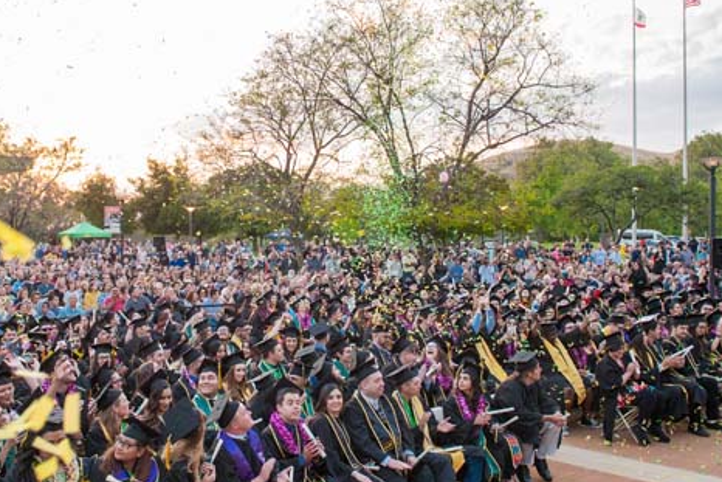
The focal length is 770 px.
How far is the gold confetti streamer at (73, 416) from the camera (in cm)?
639.6
